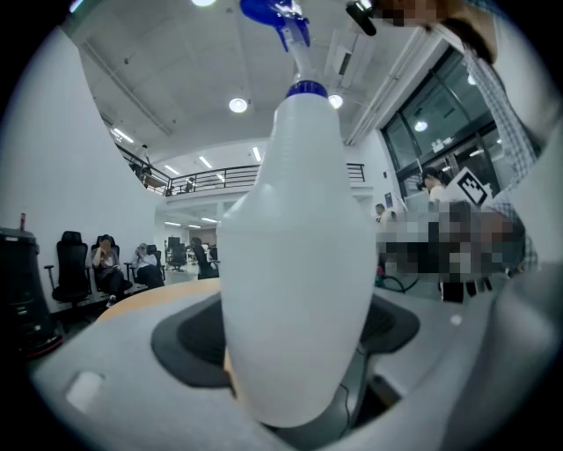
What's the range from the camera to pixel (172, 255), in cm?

Maybe 371.9 cm.

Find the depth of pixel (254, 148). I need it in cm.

The camera is 445.3 cm from pixel (254, 148).

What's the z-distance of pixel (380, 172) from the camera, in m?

2.965 m from the camera.

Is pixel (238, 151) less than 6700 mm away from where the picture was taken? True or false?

True

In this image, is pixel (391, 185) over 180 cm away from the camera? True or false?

True

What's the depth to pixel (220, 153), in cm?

Estimated at 445.3 cm.

